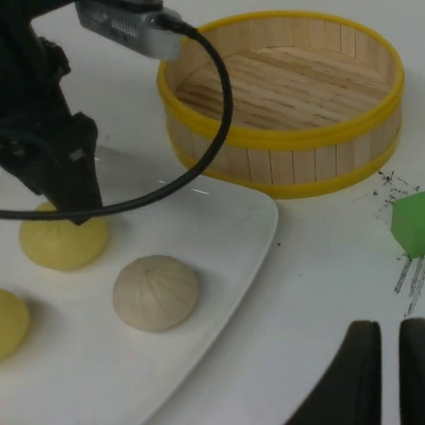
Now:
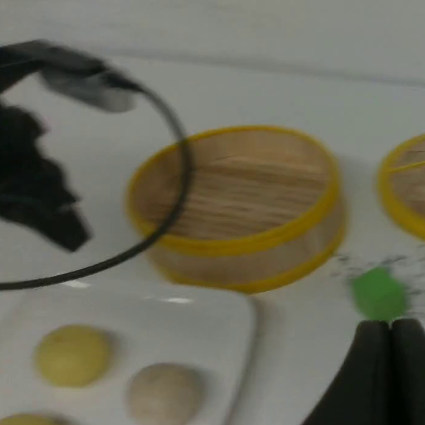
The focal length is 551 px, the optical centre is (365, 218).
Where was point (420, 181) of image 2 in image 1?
out of view
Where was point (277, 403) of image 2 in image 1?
[288, 322]
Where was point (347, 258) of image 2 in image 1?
[392, 178]
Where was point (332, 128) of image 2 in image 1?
[398, 36]
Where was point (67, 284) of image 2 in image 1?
hidden
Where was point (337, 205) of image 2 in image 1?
[390, 115]
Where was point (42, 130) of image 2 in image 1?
moved
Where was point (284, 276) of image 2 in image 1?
[317, 185]
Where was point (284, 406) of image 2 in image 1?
[294, 327]
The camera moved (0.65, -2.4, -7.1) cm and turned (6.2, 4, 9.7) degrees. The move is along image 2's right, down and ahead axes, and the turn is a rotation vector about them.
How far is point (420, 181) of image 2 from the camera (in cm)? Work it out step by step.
Match in image 1: out of view, so can't triangulate
Depth ≈ 61.9 cm
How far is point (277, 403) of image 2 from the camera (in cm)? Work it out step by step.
Match in image 1: (288, 322)
Lens distortion: small
Corrected for the turn = (288, 322) rotated by (-6.2, -4, -9.7) degrees = (270, 402)
Disparity in x = 270 - 277 = -7 px, too small to triangulate
Depth ≈ 43.3 cm
